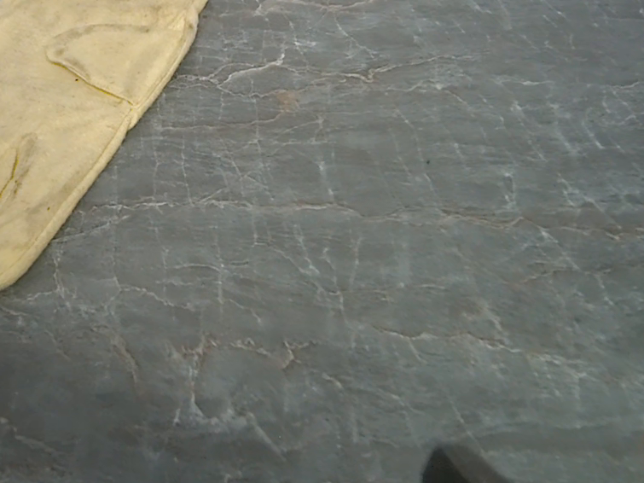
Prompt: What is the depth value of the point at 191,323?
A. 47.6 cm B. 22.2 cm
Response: B.

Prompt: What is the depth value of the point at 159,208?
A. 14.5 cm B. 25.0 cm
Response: B.

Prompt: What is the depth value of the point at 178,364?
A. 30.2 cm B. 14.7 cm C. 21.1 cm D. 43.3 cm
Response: C.

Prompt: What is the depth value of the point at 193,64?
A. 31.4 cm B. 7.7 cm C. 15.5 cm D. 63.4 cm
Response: A.

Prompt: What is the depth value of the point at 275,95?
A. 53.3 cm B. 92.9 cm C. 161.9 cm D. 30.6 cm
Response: D.

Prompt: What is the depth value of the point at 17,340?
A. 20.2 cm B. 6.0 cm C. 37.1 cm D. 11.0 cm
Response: A.

